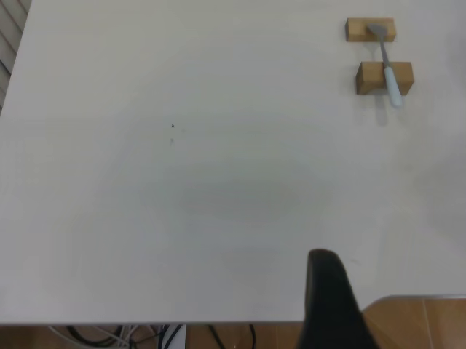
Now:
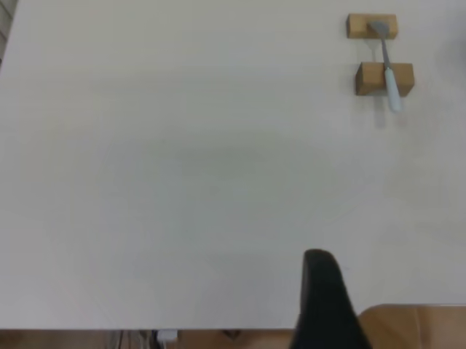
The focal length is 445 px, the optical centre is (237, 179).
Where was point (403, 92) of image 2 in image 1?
[403, 90]
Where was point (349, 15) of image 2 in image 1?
[348, 20]
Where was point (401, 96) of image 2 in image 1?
[402, 93]
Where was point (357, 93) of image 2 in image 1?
[357, 92]
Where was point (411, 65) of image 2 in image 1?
[409, 63]
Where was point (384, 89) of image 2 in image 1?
[384, 86]
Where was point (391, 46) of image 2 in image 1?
[390, 47]
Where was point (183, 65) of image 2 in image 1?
[188, 69]
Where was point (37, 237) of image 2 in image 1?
[43, 233]
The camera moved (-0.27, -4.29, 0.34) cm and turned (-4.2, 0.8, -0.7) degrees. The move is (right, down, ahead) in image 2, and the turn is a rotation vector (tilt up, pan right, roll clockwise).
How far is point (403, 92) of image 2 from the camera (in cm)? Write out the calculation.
Match in image 1: (403, 90)
Lens distortion: small
With the camera's turn undone = (403, 90) rotated by (4.2, -0.8, 0.7) degrees = (400, 58)
Parallax in y = 58 − 92 = -34 px
Pixels from centre = 58 − 179 = -121 px
Depth = (focal length × move down − pixels from centre × move ahead) / parallax = (445 × (-4.29) − (-121) × 0.34) / (-34) = (-1909.05 − (-41.14)) / (-34) = -1867.91 / (-34) = 54.9 cm
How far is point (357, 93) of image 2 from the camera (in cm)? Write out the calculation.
Match in image 1: (357, 92)
Lens distortion: small
With the camera's turn undone = (357, 92) rotated by (4.2, -0.8, 0.7) degrees = (354, 59)
Parallax in y = 59 − 93 = -34 px
Pixels from centre = 59 − 179 = -120 px
Depth = (focal length × move down − pixels from centre × move ahead) / parallax = (445 × (-4.29) − (-120) × 0.34) / (-34) = (-1909.05 − (-40.8)) / (-34) = -1868.25 / (-34) = 54.9 cm
